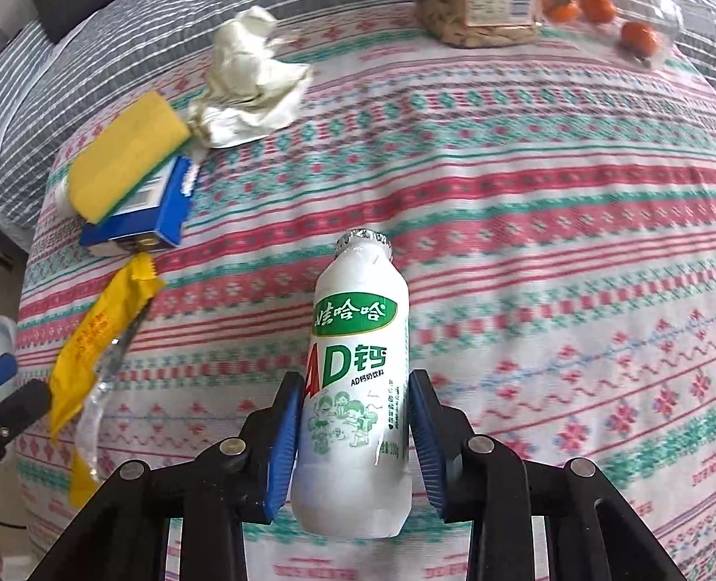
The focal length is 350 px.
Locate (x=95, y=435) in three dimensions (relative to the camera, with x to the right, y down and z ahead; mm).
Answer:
(-172, 95, 164)

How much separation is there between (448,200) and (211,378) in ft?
0.490

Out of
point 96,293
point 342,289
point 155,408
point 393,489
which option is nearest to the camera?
point 393,489

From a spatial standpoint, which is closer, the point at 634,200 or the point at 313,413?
the point at 313,413

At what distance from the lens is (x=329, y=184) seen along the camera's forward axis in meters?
0.185

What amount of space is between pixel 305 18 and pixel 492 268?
0.289m

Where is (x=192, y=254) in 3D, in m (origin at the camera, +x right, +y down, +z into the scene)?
(-0.099, -0.022, 0.190)

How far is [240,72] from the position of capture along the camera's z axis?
0.168 meters

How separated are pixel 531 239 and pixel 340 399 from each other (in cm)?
11.6

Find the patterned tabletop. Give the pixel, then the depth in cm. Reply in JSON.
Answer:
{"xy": [579, 291], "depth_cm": 13.7}

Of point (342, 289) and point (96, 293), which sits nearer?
point (342, 289)

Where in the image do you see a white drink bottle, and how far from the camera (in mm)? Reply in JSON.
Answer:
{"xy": [354, 403], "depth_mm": 96}

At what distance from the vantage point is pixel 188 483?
0.200 ft

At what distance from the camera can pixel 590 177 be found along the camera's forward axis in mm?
154

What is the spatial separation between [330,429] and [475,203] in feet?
0.409

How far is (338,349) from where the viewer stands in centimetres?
10.6

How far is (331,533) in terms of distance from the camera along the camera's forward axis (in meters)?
0.081

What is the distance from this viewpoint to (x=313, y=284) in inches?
6.64

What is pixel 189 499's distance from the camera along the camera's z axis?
5.6cm
